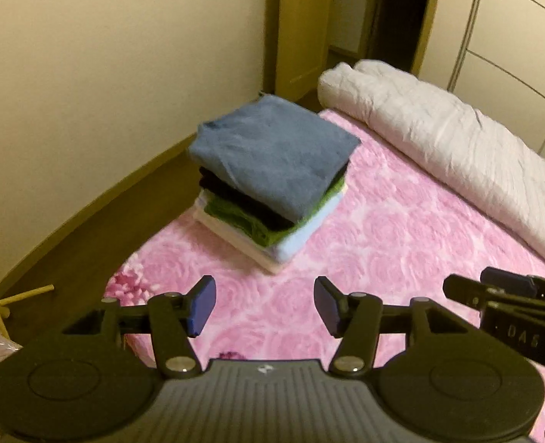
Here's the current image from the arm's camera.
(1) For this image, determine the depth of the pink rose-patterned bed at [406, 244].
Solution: 66.0 cm.
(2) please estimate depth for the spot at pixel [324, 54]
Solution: 212.9 cm.
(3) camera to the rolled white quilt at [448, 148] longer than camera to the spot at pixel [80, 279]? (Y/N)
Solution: N.
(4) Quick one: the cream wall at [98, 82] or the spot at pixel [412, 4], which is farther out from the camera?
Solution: The spot at pixel [412, 4].
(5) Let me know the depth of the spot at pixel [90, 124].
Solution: 104.9 cm.
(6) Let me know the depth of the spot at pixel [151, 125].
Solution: 137.5 cm.
